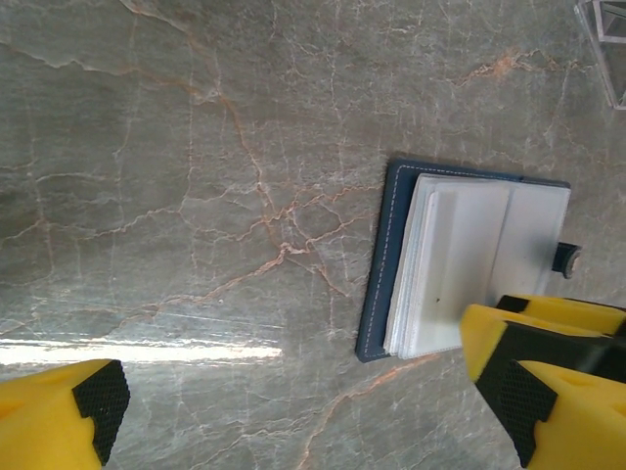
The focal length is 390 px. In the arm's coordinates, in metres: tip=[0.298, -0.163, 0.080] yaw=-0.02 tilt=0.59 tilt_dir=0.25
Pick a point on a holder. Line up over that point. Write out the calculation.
Holder: at (440, 265)
Spot straight below the gripper: (218, 281)
Gap right in the picture ≈ 0.113 m
Gap up in the picture ≈ -0.015 m, ignoring height (the point only appears above the landing spot because of the viewpoint)
Picture right, in the arm's axes = (cos(yaw), sin(yaw)) = (cos(-0.02), sin(-0.02)) = (1.000, -0.020)
Picture up, in the arm's axes = (-sin(yaw), cos(yaw)) = (0.020, 1.000)
Move = gap right × picture right + gap up × picture up = 0.113 × (1.000, -0.020) + (-0.015) × (0.020, 1.000) = (0.113, -0.017) m
Goal = tip + move = (0.298, -0.163) + (0.113, -0.017) = (0.411, -0.180) m
Distance to move = √(0.113² + (-0.017)²) = 0.114 m
Already lined up (within 0.02 m)? 0.114 ≥ 0.02, so no
